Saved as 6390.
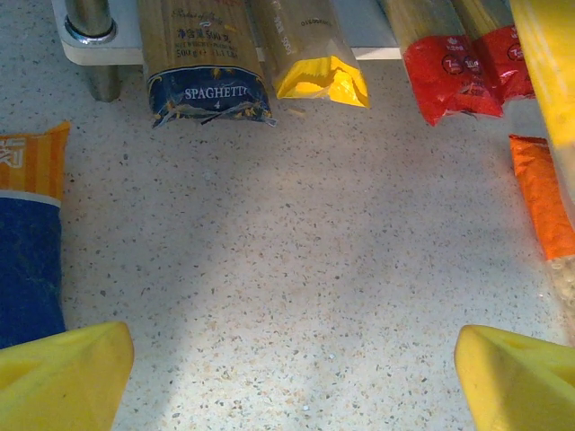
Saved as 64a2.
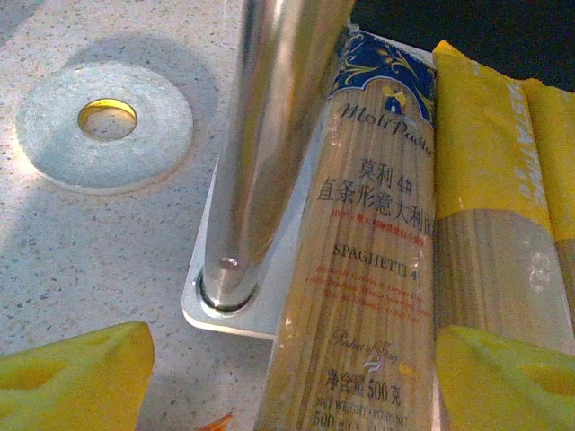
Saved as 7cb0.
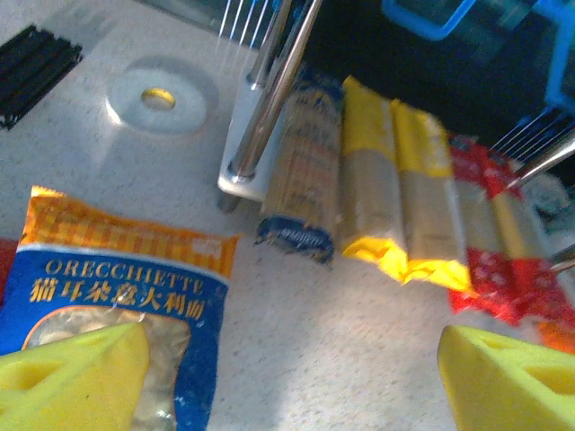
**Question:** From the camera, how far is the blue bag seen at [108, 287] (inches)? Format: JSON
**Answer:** {"estimate_in": 10.1}

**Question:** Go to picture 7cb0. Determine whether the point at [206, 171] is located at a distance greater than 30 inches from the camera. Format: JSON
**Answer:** {"estimate": false}

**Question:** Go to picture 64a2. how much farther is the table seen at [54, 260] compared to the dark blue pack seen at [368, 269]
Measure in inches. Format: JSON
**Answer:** {"estimate_in": 2.2}

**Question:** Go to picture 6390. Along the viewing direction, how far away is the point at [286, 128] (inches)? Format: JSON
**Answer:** {"estimate_in": 13.2}

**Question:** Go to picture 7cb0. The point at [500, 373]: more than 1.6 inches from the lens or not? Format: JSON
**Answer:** {"estimate": true}

